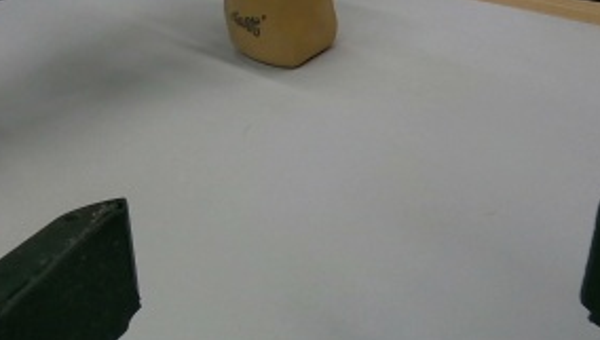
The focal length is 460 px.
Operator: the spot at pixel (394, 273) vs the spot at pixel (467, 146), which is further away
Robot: The spot at pixel (467, 146).
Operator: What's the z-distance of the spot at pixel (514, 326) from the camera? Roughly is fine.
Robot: 162mm.
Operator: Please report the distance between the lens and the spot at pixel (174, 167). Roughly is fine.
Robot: 259mm.
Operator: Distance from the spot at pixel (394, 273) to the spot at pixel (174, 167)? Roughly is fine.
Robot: 138mm.
